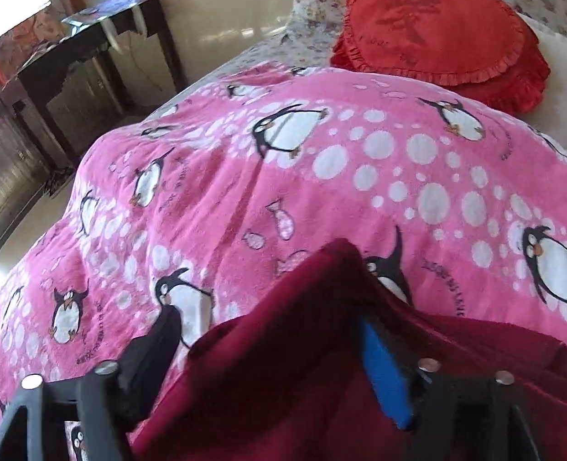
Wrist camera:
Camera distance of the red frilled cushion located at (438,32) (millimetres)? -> 317 mm
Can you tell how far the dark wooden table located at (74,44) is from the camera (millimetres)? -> 781 mm
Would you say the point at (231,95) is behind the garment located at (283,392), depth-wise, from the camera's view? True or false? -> true
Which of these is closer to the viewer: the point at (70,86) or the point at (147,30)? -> the point at (147,30)
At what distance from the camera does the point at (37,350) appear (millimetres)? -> 149 mm
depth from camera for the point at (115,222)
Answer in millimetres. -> 204 mm
